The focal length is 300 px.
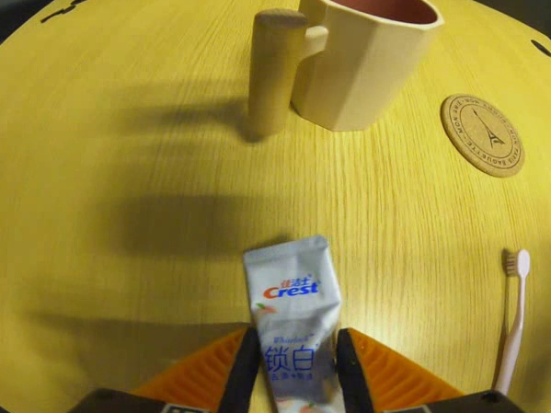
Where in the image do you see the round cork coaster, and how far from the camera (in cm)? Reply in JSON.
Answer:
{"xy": [483, 134], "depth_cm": 19.9}

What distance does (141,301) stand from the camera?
0.478ft

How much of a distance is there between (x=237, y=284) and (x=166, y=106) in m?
0.147

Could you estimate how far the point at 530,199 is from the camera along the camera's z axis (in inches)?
7.19

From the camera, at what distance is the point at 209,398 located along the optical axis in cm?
7.9

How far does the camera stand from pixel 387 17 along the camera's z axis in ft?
0.471

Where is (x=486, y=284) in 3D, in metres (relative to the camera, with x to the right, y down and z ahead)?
(0.141, 0.060, 0.156)

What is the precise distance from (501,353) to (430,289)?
9.1cm

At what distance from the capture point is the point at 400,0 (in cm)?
12.6

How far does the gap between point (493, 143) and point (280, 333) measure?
237mm

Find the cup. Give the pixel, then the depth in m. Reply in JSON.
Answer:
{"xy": [361, 48], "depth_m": 0.119}

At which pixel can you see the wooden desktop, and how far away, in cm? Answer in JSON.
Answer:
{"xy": [81, 177], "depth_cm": 16.9}

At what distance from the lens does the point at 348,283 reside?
0.155 meters

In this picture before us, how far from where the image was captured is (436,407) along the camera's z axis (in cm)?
5.9

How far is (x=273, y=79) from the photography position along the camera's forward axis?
0.413ft

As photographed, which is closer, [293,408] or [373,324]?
[293,408]

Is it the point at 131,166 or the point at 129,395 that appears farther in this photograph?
the point at 131,166

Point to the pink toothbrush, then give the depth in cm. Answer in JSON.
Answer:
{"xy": [510, 351], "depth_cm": 12.9}

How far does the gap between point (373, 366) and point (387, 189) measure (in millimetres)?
121

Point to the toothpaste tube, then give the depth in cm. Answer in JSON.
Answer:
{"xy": [296, 351], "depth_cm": 11.6}

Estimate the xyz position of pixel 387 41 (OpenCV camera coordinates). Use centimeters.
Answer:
(5.1, -9.0, 11.2)

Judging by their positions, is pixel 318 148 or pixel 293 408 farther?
pixel 318 148
